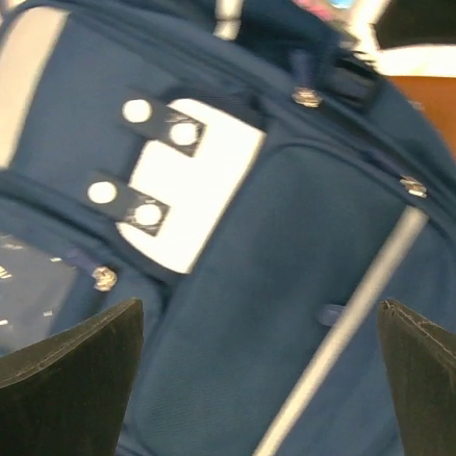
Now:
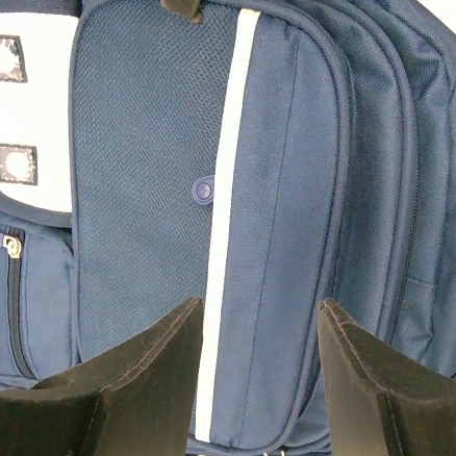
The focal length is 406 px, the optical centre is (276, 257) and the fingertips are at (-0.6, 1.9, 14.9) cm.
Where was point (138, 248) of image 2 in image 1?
[241, 334]
